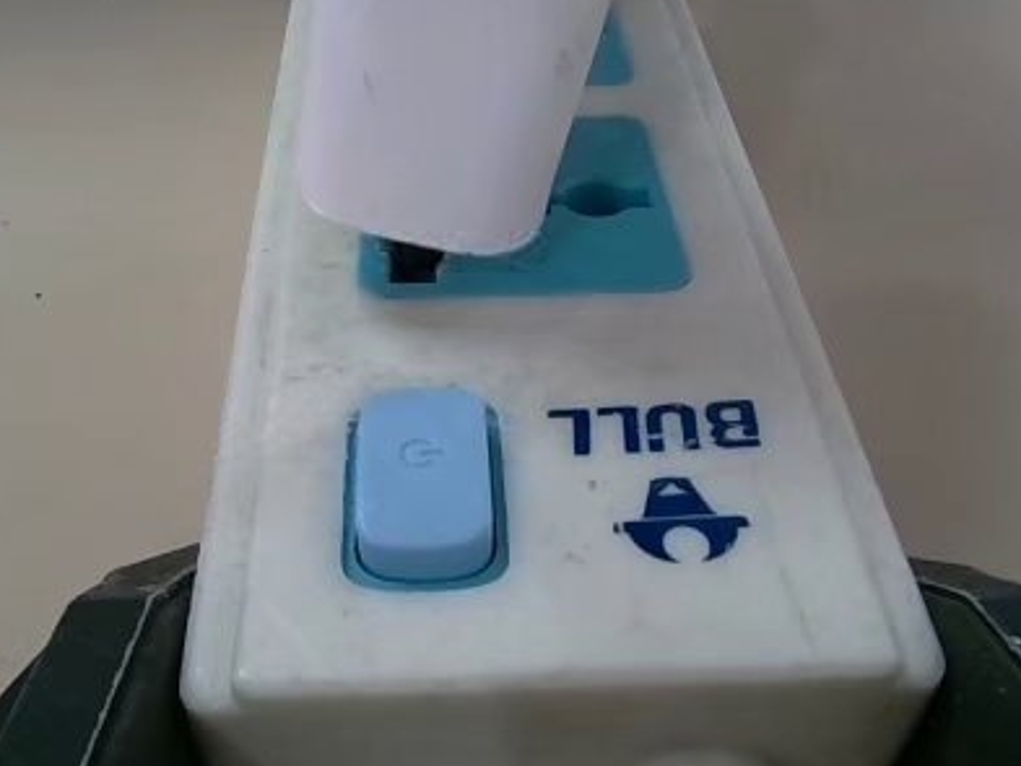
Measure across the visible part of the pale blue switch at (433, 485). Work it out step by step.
Real size ~ 1.1 cm
Edges: (354, 485), (492, 485)
Size in the image = 492 - 354 = 138 px
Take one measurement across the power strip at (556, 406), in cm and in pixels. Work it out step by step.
Real size ~ 5.7 cm
Edges: (205, 538), (806, 314)
Size in the image = sqrt((806 - 205)**2 + (538 - 314)**2) = 641 px
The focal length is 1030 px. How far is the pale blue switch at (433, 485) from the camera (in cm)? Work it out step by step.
Depth = focal length * real size / size in the image = 1030 * 1.1 / 138 = 8.2 cm
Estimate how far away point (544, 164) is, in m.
0.086
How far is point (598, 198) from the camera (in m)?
0.108
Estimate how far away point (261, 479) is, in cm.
8.2
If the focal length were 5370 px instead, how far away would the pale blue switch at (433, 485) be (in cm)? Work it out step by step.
Depth = focal length * real size / size in the image = 5370 * 1.1 / 138 = 42.8 cm
